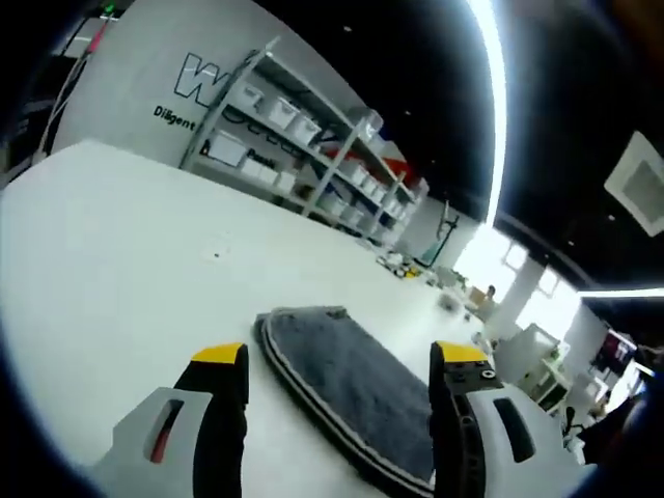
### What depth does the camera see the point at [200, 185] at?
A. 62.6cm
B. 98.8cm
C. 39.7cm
A

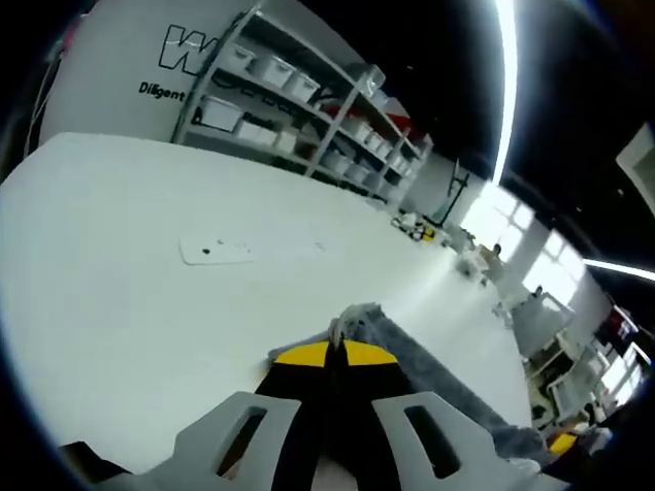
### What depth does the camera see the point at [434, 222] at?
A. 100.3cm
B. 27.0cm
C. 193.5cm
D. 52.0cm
C

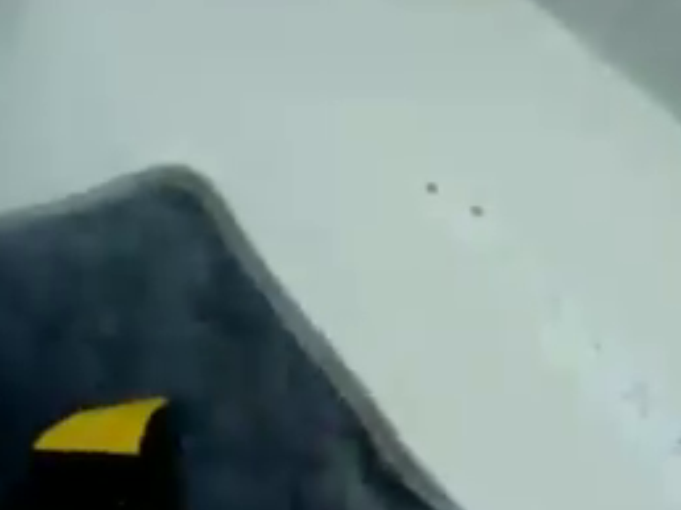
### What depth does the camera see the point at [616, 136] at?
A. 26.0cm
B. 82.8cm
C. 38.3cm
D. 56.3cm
D

